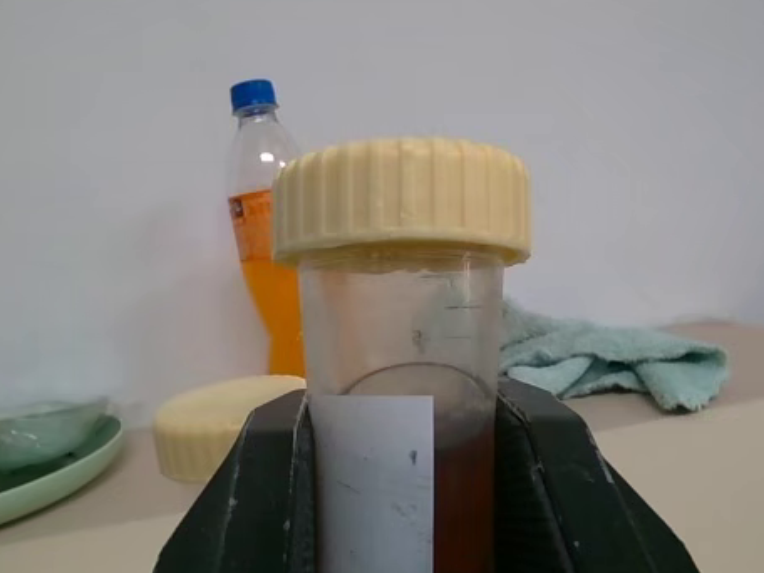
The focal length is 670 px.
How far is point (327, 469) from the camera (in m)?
0.08
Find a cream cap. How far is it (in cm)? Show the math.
Position in the image: (387, 190)
Edge pixels: (273, 199), (528, 201)
Size in pixels = √((528 - 273)² + (201 - 199)²) = 255 px
Actual size ≈ 2.9 cm
Depth = focal length · actual size / size in pixels = 670 · 2.9 / 255 = 7.6 cm
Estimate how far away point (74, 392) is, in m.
0.56
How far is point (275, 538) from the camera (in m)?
0.06
